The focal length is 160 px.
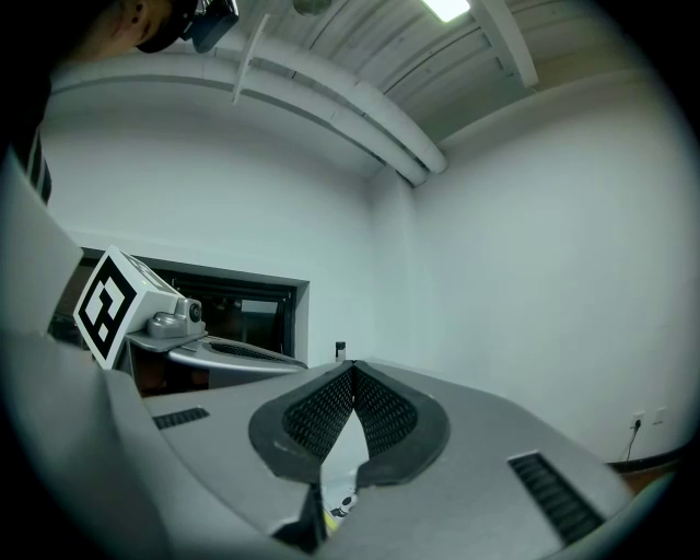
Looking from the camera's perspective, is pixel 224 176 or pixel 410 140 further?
pixel 410 140

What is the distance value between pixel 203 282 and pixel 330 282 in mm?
899

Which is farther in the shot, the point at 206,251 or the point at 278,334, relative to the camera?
the point at 278,334

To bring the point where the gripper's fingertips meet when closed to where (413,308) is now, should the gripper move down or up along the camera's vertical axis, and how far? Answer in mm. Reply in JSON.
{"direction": "down", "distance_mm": 134}

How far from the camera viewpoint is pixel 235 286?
1033 mm

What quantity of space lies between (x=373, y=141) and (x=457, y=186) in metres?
0.749

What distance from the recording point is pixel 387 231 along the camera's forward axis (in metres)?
1.390

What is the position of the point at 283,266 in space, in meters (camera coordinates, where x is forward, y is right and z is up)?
(1.008, -0.443, 0.104)

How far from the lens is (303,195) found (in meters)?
1.175

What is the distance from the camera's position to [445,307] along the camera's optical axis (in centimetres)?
111.8

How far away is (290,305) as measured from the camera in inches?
48.75

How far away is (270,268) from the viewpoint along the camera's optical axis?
3.139 ft

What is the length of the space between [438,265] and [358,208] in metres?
0.895

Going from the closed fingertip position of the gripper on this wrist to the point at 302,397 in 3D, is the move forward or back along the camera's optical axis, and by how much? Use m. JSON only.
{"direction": "back", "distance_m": 0.039}

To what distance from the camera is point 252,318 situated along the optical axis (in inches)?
49.94

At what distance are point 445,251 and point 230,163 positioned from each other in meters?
1.705

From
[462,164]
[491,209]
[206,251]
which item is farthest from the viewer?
[462,164]

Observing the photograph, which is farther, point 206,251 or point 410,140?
point 410,140

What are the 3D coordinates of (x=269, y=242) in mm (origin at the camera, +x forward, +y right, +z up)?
(976, -533, 258)

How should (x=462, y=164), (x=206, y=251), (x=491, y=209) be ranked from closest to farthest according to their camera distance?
(x=206, y=251)
(x=491, y=209)
(x=462, y=164)

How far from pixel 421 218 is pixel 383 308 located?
87.1cm

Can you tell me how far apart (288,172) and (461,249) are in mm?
1444

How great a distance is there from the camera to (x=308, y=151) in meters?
1.274

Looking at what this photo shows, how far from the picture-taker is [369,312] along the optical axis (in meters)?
1.370

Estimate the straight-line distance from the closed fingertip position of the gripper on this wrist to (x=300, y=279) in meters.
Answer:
1.017

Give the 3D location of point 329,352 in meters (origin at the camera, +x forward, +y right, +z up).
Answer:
(1.096, -0.163, -0.489)

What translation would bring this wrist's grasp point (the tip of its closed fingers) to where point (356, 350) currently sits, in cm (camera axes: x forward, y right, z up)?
(112.5, 2.9, -47.5)
